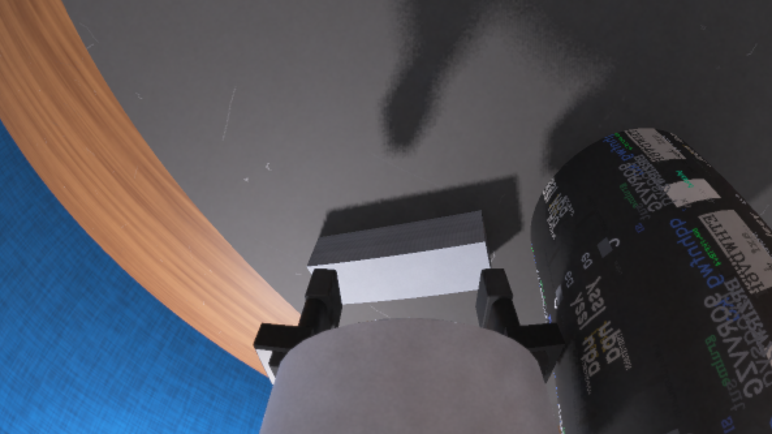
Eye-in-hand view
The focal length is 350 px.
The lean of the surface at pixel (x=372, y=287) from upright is 90 deg.
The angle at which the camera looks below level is 50 deg.
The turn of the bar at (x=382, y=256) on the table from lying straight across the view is 19 deg.
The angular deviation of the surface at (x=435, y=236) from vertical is 0 deg.
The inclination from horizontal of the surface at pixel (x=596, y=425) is 89 deg.
